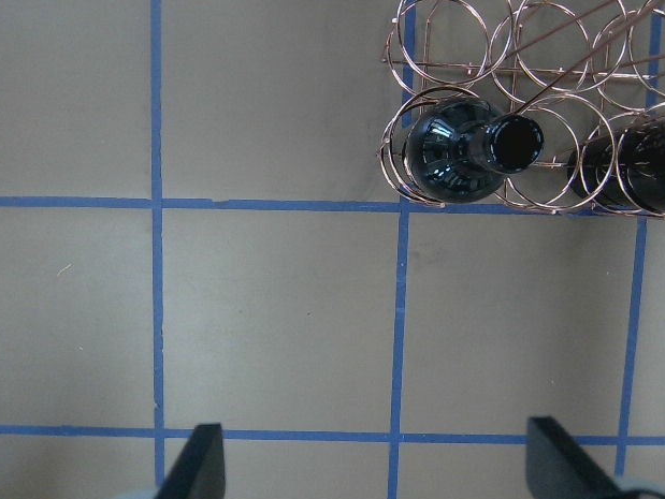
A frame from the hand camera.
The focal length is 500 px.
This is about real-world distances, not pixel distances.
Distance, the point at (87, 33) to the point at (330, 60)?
about 234 mm
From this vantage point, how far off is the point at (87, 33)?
about 474 mm
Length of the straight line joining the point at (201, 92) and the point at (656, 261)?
about 482 mm
